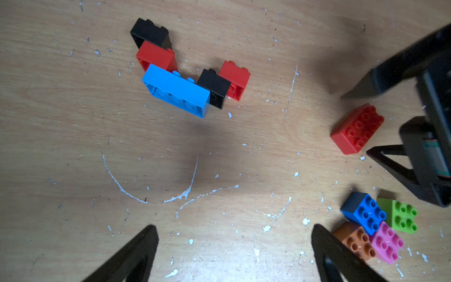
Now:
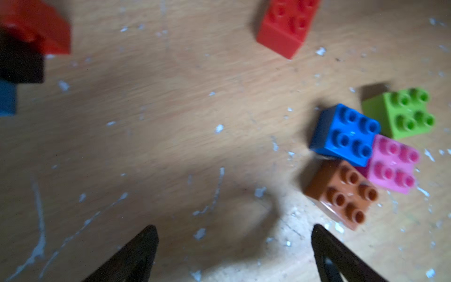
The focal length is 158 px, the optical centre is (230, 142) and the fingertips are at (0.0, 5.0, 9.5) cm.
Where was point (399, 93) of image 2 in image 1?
[401, 204]
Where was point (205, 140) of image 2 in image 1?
[287, 177]
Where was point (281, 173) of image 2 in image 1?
[321, 216]
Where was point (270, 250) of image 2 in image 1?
[300, 260]
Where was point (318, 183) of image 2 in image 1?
[343, 232]
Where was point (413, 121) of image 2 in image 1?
[405, 223]
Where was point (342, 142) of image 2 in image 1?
[364, 215]
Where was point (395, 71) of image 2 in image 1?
[401, 189]
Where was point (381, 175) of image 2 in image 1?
[380, 245]
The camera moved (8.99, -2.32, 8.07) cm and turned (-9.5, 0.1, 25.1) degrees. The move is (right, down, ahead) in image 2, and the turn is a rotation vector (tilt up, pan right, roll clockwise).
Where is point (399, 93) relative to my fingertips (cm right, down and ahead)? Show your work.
Match in image 1: (401, 204)
Lens distortion: small
Without the rotation = (401, 204) rotated by (9.5, -0.1, -25.1) degrees = (403, 100)
Shift in y = 100 - 93 = 7 px, too small to triangulate
Depth by eye: about 10.9 cm
Right of the camera: about 11.7 cm
Down from the camera: about -3.2 cm
From the fingertips = (right, down, depth) - fingertips = (11.7, -3.2, 10.9) - (0.0, 5.0, 9.5) = (11.7, -8.2, 1.4) cm
Between the fingers? no
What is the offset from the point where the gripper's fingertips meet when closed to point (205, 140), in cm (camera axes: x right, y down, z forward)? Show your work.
Match in image 1: (287, 177)
Lens distortion: small
Without the rotation = (287, 177) rotated by (9.5, -0.1, -25.1) degrees = (290, 124)
Shift in x = 290 - 205 = 85 px
Pixels from centre = 290 - 230 = 60 px
Depth = (focal length * move right - pixels from centre * move ahead) / shift = (158 * 8.99 - 60 * 8.07) / 85 = (1420.42 - 484.2) / 85 = 936.22 / 85 = 11.0 cm
Right of the camera = (x - centre x) * depth / focal length = (205 - 230) * 11.0 / 158 = -1.7 cm
Down from the camera = (y - centre y) * depth / focal length = (140 - 142) * 11.0 / 158 = -0.1 cm
From the fingertips = (right, down, depth) - fingertips = (-1.7, -0.1, 11.0) - (0.0, 5.0, 9.5) = (-1.7, -5.1, 1.5) cm
Between the fingers? no
